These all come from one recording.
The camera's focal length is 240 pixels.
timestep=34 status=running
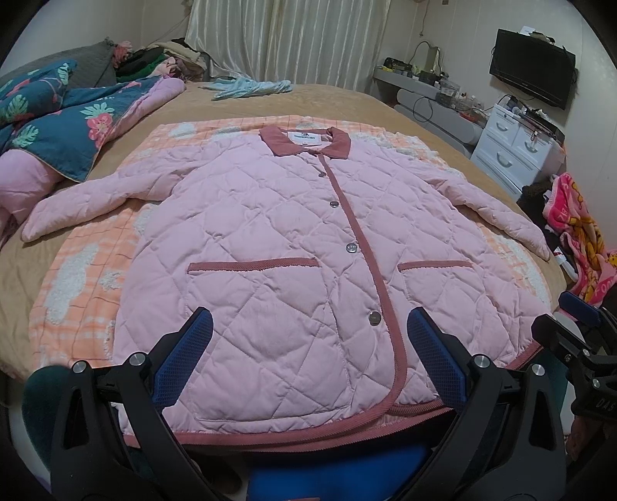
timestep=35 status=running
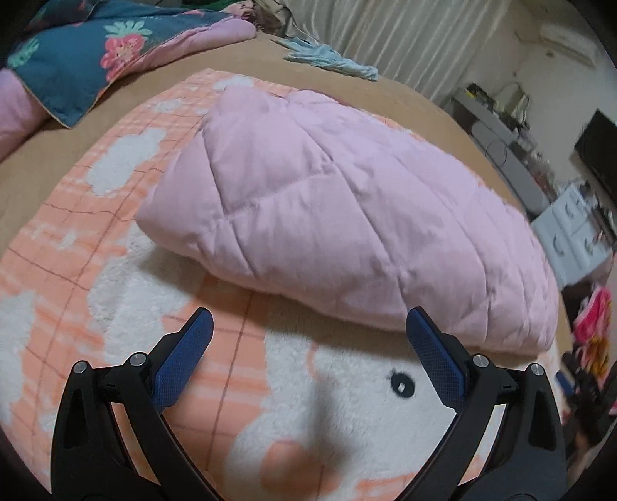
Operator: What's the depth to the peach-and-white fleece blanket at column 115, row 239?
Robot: 16.0cm
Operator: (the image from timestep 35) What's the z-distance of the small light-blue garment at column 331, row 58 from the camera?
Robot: 79.4cm
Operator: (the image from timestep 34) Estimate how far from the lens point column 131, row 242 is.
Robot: 28.0cm
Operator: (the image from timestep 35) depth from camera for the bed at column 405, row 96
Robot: 95.0cm
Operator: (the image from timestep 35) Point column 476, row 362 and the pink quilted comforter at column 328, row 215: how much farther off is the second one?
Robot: 7.5cm
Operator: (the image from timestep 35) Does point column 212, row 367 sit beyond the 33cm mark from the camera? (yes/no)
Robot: no
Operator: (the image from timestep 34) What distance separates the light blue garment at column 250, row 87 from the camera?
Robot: 104.6cm
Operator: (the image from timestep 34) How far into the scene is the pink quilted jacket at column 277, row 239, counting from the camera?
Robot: 29.0cm
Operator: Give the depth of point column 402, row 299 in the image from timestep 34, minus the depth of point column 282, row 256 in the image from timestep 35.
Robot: 11.5cm
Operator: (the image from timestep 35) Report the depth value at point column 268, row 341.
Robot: 16.4cm
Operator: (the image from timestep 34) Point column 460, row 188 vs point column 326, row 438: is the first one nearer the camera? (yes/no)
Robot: no
